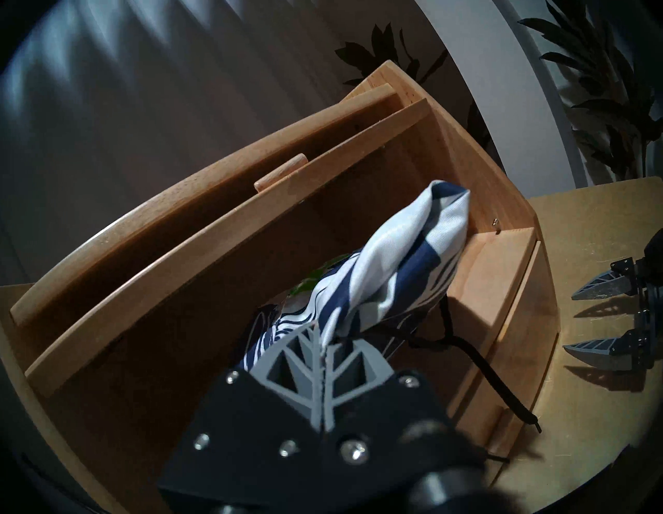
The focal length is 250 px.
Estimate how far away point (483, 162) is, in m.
0.239
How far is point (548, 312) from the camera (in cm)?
25.3
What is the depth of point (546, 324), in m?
0.250
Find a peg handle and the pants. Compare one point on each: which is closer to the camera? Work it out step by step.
Peg handle: at (279, 176), depth ≈ 16.3 cm
Pants: at (393, 259), depth ≈ 11.2 cm
Compare the depths: 11.2 < 16.3
Closer: pants
